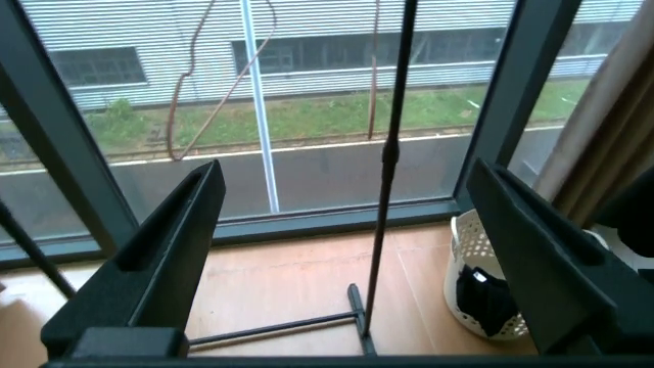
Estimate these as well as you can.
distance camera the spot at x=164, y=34 around 701 mm
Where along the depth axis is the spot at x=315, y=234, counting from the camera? around 1052 mm
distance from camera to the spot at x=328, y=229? around 1057 mm
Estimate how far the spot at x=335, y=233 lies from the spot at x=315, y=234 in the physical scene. around 65 mm
